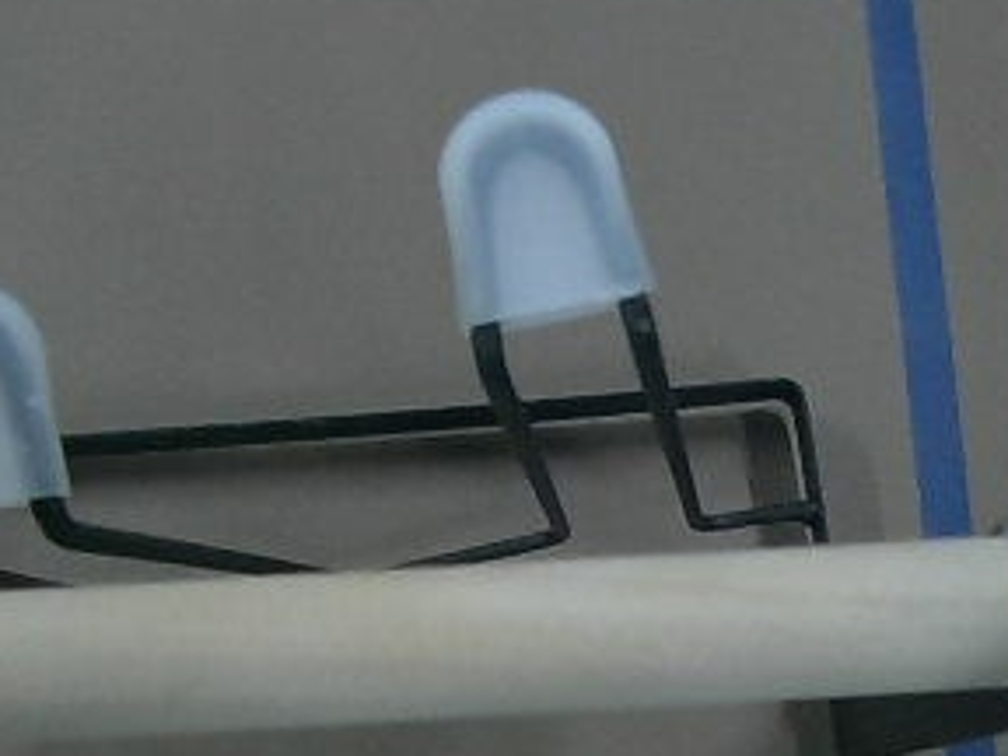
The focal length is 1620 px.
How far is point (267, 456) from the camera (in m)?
0.332
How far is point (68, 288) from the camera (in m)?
0.339
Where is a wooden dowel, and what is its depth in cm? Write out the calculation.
Position in the image: (362, 631)
Endpoints: (253, 578), (261, 729)
Span in pixels = sqrt((261 - 253)^2 + (729 - 578)^2) = 151 px
Actual span: about 1.3 cm
Distance = focal length * actual span / span in pixels = 1620 * 1.3 / 151 = 13.9 cm
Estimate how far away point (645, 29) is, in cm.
34.9
